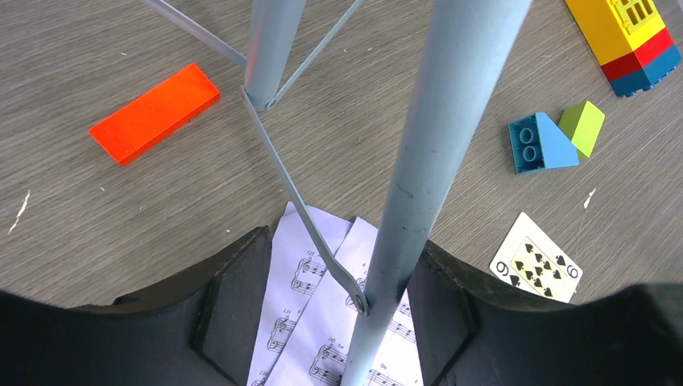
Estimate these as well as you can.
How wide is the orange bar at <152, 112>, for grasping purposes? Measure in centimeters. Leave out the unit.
2.8
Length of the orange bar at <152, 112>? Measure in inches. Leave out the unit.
3.0
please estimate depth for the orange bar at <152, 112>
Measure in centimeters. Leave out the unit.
21.3
